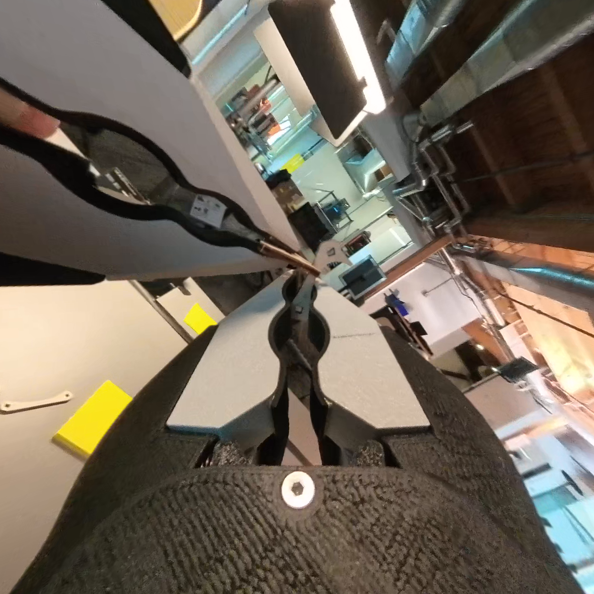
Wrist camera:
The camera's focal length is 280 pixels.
[request] Need depth of the point at (468,32) from the camera.
[reply] 304 centimetres
[request] Estimate how far from the lens the point at (294,91) is.
[reply] 62 centimetres
[request] Estimate the camera's range to the point at (189,268).
[reply] 9 centimetres
